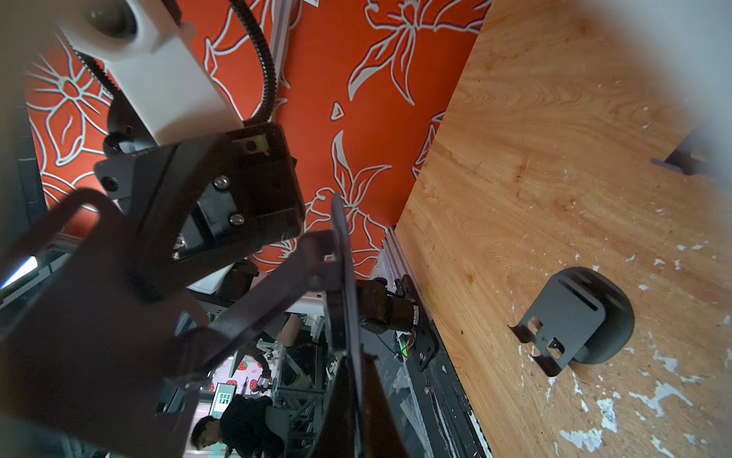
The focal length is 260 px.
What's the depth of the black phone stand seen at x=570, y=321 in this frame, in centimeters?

24.9

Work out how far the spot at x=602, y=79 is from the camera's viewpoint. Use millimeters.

289

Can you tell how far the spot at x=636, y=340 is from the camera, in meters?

0.215

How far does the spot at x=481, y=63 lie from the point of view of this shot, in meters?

0.526

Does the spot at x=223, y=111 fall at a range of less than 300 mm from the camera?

yep

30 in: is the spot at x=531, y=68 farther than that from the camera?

nope

